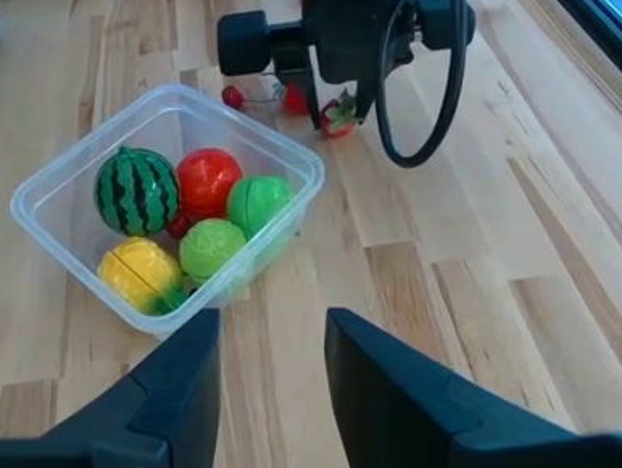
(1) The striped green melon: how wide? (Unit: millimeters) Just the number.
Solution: 60
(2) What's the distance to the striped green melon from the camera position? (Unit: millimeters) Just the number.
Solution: 372
